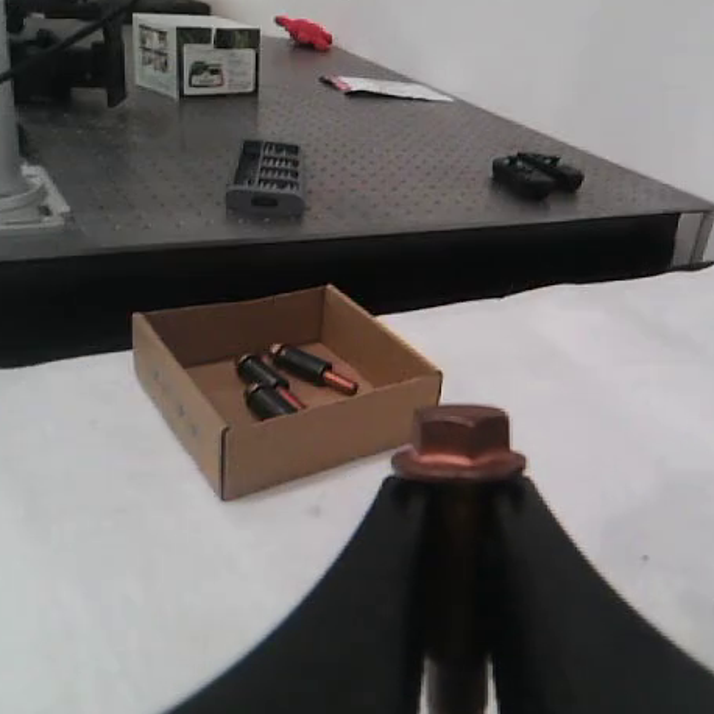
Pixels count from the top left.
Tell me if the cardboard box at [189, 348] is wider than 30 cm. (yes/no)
no
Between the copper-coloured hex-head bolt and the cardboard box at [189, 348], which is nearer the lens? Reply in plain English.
In this photo, of the cardboard box at [189, 348] and the copper-coloured hex-head bolt, the one closer to the camera is the copper-coloured hex-head bolt.
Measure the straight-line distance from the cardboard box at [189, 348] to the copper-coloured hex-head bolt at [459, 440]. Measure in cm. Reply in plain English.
distance from the cardboard box at [189, 348] to the copper-coloured hex-head bolt at [459, 440] is roughly 44.5 cm
